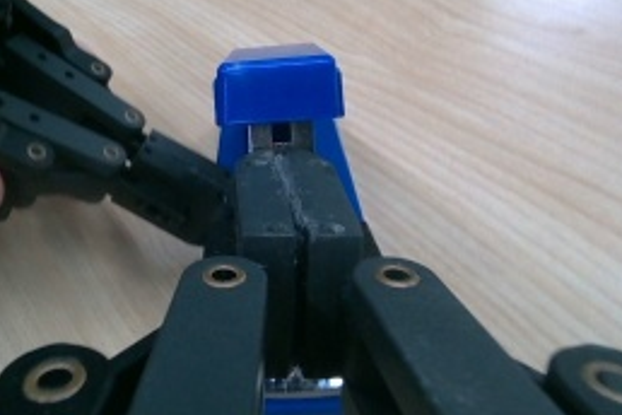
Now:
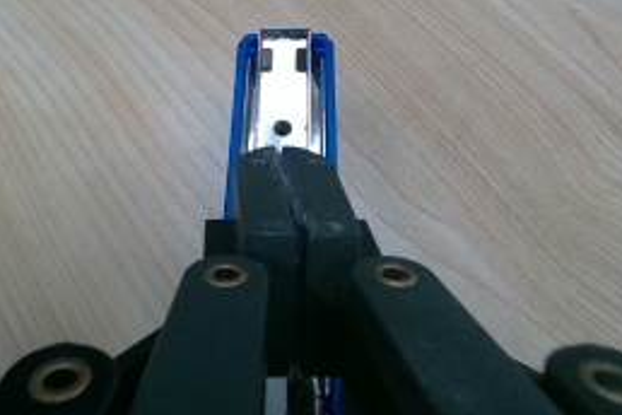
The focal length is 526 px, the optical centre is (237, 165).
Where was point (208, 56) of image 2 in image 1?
[223, 6]
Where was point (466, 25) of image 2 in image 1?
out of view
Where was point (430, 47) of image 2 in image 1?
out of view
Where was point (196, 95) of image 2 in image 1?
[218, 22]
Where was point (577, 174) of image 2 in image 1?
[432, 33]
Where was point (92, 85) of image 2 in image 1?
[156, 23]
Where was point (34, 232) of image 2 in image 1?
[133, 80]
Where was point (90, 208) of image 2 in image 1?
[164, 69]
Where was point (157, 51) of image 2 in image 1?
[193, 7]
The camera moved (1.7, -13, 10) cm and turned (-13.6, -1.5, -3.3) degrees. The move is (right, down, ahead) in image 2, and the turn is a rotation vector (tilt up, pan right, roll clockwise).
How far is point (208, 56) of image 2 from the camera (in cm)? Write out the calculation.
Same point in image 1: (223, 6)
Lens distortion: small
Without the rotation = (223, 6) rotated by (13.6, 1.5, 3.3) degrees = (250, -144)
Parallax in y = -144 - 56 = -200 px
Pixels from centre = -144 - 165 = -309 px
Depth = (focal length · move down - pixels from centre · move ahead) / parallax = (526 · (-13) - (-309) · 10) / (-200) = (-6838 - (-3090)) / (-200) = -3748 / (-200) = 18.7 cm
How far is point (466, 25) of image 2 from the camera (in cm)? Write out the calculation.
Same point in image 1: out of view, so can't triangulate
Depth ≈ 18.4 cm
